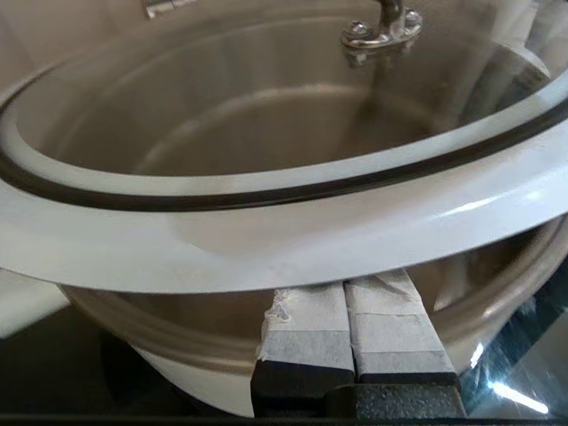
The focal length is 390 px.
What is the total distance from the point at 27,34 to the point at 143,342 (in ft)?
1.040

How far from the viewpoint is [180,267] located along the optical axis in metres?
0.095

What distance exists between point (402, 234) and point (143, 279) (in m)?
0.064

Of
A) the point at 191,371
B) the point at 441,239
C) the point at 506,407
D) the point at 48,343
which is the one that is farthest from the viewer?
the point at 48,343

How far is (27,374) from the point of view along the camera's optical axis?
0.276m

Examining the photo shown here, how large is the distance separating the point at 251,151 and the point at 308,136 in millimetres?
45

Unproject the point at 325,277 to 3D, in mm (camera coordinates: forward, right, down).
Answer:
(91, 10, 15)

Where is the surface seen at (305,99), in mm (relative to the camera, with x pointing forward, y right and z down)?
(301, 17, -89)

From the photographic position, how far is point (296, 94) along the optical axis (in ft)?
0.989

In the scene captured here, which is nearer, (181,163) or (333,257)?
(333,257)

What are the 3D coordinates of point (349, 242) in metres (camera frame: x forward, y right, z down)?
(0.090, 0.015, 0.007)

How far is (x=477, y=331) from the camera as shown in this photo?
5.33 inches

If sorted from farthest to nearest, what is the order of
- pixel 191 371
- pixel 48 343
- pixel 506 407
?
pixel 48 343, pixel 506 407, pixel 191 371

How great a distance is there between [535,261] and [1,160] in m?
0.200

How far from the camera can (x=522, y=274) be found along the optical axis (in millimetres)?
143

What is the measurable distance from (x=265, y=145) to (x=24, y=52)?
22.7cm

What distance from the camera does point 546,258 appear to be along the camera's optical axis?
146 millimetres

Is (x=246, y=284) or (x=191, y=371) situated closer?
(x=246, y=284)

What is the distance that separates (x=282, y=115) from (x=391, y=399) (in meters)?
0.259

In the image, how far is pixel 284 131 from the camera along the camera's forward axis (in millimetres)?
297

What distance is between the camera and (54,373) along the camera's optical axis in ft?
0.893

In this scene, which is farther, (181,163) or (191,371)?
(181,163)

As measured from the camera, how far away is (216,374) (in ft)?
0.456
